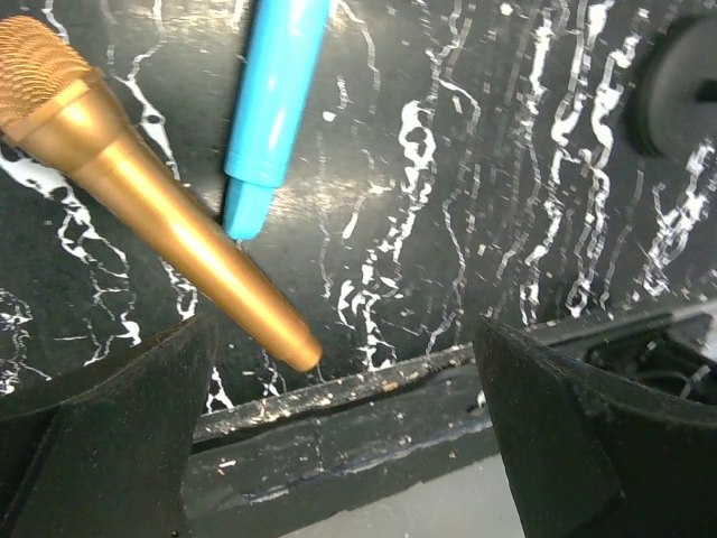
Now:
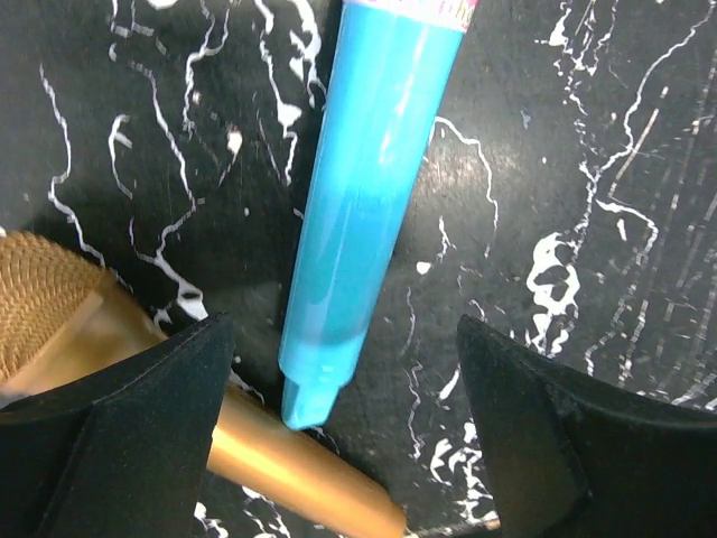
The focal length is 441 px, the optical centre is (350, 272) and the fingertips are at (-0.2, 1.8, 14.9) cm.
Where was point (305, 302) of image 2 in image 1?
[249, 106]
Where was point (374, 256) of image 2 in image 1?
[300, 79]
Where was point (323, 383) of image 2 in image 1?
[262, 179]
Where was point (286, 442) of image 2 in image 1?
[228, 247]
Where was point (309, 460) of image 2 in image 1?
[246, 267]
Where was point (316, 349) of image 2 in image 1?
[257, 145]
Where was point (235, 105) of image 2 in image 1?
out of view
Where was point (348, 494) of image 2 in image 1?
[277, 306]
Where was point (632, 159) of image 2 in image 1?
[460, 52]
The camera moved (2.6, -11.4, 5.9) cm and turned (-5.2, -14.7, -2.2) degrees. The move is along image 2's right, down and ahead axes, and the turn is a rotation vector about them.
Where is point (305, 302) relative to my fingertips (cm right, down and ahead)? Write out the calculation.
Same point in image 1: (249, 106)
Lens distortion: small
With the camera's turn undone = (249, 106) rotated by (5.2, 14.7, 2.2) degrees = (370, 61)
Parallax in y = 61 − 302 = -241 px
Pixels from centre = 61 − 272 = -211 px
Depth = (focal length × move down − pixels from centre × move ahead) / parallax = (441 × (-11.4) − (-211) × 5.9) / (-241) = (-5027.4 − (-1244.9)) / (-241) = -3782.5 / (-241) = 15.7 cm
Right of the camera = (x − centre x) × depth / focal length = (305 − 350) × 15.7 / 441 = -1.6 cm
Down from the camera = (y − centre y) × depth / focal length = (302 − 272) × 15.7 / 441 = 1.1 cm
From the fingertips = (right, down, depth) − fingertips = (-1.6, 1.1, 15.7) − (-0.2, 1.8, 14.9) = (-1.4, -0.7, 0.8) cm
Is that point where the fingertips would close? maybe
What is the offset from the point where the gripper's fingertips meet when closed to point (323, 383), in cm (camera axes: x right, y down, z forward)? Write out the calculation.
Same point in image 1: (262, 179)
Lens distortion: small
With the camera's turn undone = (262, 179) rotated by (5.2, 14.7, 2.2) degrees = (380, 137)
Parallax in y = 137 − 383 = -246 px
Pixels from centre = 137 − 272 = -135 px
Depth = (focal length × move down − pixels from centre × move ahead) / parallax = (441 × (-11.4) − (-135) × 5.9) / (-246) = (-5027.4 − (-796.5)) / (-246) = -4230.9 / (-246) = 17.2 cm
Right of the camera = (x − centre x) × depth / focal length = (323 − 350) × 17.2 / 441 = -1.1 cm
Down from the camera = (y − centre y) × depth / focal length = (383 − 272) × 17.2 / 441 = 4.3 cm
From the fingertips = (right, down, depth) − fingertips = (-1.1, 4.3, 17.2) − (-0.2, 1.8, 14.9) = (-0.9, 2.5, 2.3) cm
Is that point where the fingertips would close? no
